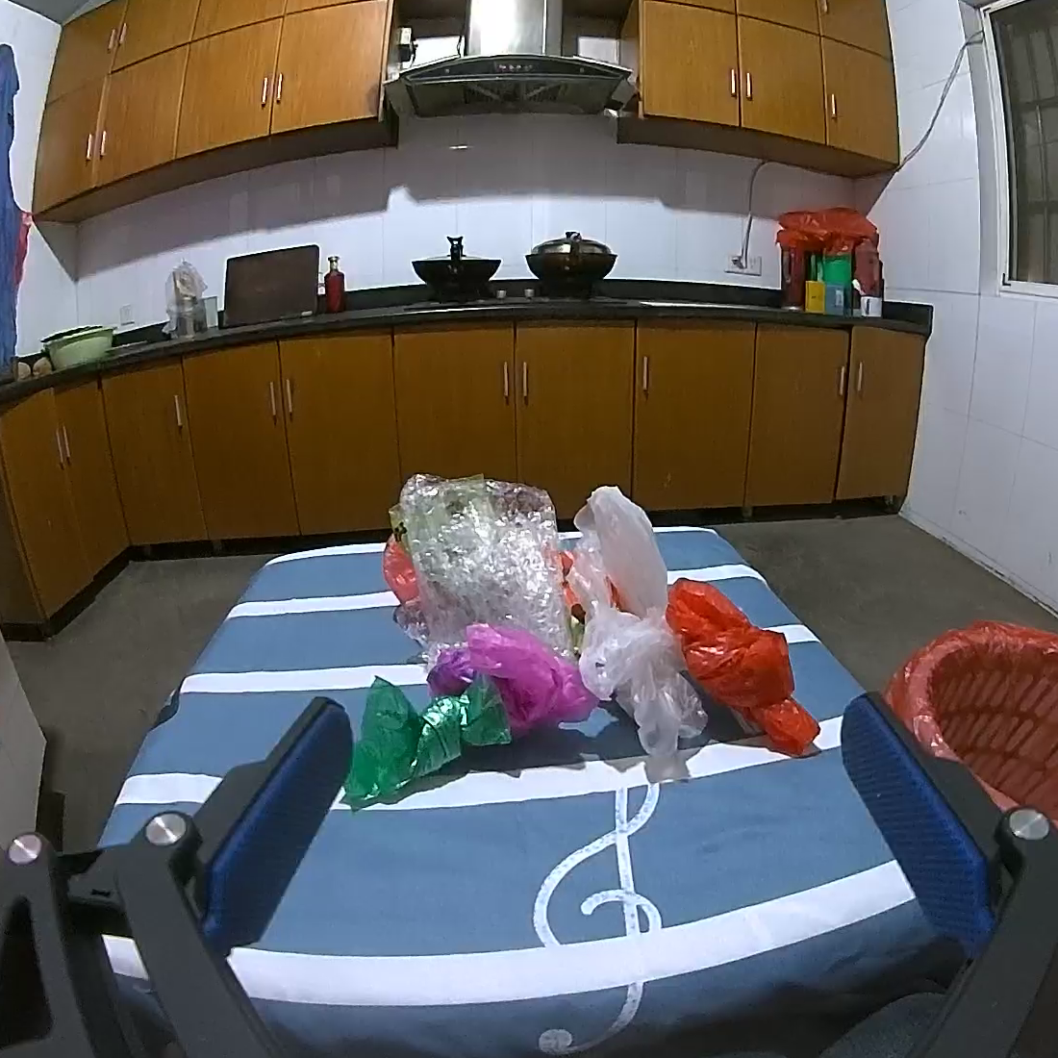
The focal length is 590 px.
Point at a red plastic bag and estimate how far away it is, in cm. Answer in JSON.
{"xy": [735, 658], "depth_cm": 36.2}
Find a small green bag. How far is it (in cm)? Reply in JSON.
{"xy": [422, 740], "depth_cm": 32.9}
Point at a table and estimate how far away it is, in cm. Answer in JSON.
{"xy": [451, 884], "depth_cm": 26.2}
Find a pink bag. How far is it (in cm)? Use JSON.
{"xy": [528, 672], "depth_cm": 34.7}
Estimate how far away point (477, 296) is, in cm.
190.0
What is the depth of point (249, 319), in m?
1.904
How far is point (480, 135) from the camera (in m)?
1.882
